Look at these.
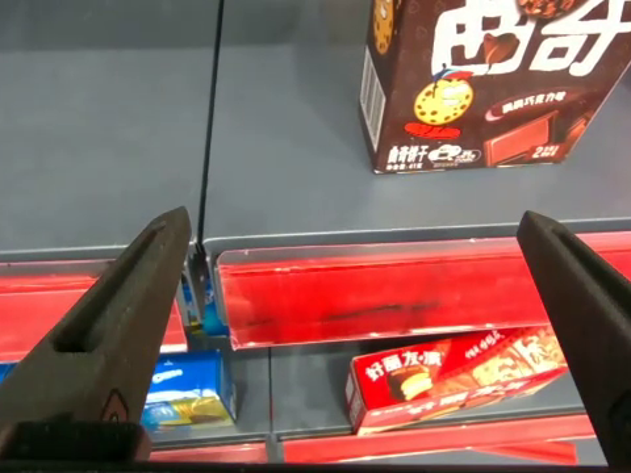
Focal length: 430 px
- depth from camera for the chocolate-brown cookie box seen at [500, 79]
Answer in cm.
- 15.1 cm
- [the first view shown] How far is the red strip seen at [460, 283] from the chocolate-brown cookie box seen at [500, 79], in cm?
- 7.9 cm
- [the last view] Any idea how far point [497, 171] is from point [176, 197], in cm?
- 14.1 cm
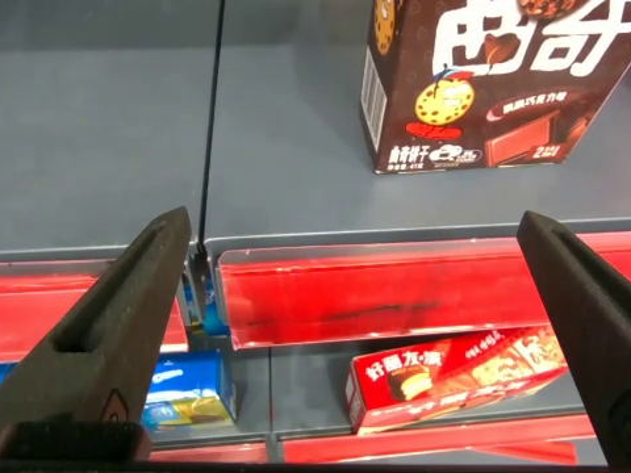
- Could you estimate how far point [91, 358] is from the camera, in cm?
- 7.3 cm
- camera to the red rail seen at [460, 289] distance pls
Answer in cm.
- 17.4 cm
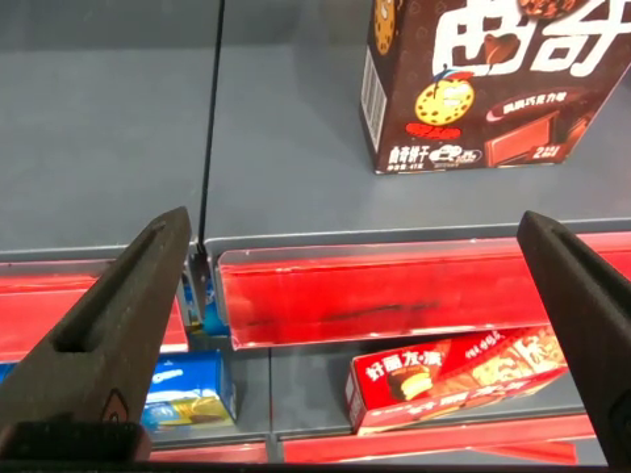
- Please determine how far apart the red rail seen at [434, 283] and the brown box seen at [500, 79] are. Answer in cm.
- 8.0 cm
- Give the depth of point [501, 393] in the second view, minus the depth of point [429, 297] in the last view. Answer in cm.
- 28.0 cm
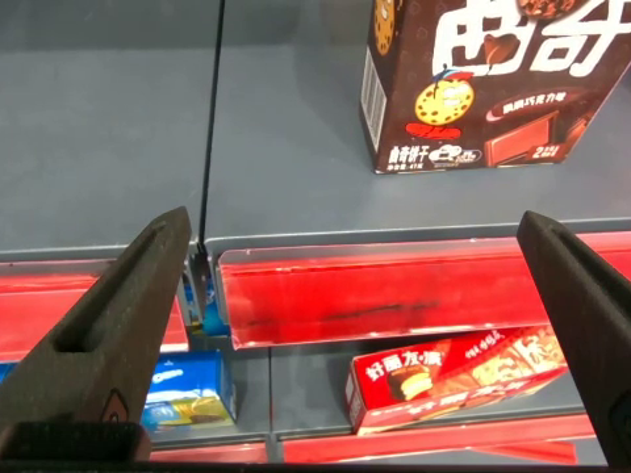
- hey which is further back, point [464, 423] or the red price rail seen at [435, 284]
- Point [464, 423]
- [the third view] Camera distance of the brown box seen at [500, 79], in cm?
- 15.1 cm
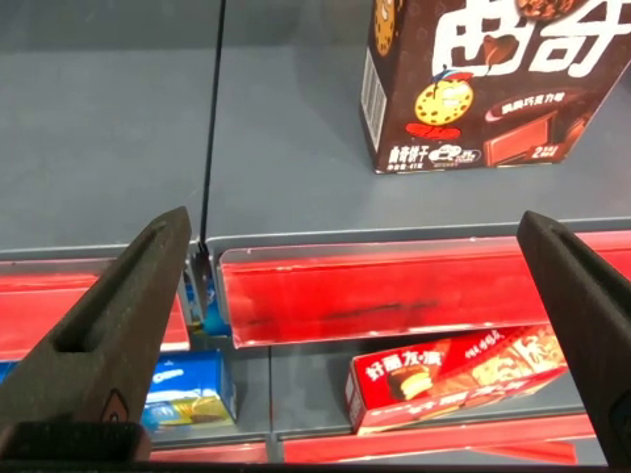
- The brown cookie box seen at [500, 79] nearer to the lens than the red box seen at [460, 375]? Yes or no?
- Yes
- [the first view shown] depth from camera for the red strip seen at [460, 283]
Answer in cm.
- 17.2 cm
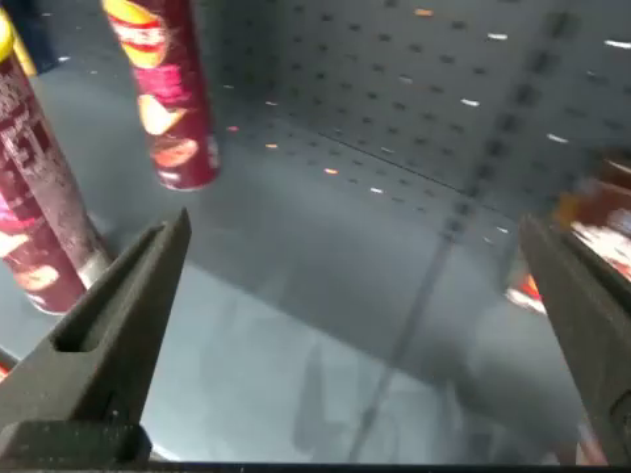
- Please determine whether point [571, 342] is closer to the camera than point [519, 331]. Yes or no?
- Yes
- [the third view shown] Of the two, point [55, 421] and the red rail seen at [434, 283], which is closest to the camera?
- Point [55, 421]
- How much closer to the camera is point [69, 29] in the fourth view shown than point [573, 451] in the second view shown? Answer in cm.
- 26.4 cm
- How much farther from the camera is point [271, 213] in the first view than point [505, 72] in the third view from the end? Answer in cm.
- 2.7 cm
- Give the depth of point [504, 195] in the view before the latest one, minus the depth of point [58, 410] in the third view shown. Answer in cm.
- 11.9 cm
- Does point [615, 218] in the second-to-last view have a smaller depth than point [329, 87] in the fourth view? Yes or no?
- Yes
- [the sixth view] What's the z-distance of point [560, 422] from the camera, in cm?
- 31.6 cm
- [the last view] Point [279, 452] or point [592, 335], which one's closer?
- Point [592, 335]
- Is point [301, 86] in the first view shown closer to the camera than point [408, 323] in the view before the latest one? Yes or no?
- No
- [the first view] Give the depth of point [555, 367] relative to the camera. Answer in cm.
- 42.4 cm
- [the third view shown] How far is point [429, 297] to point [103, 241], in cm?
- 13.2 cm
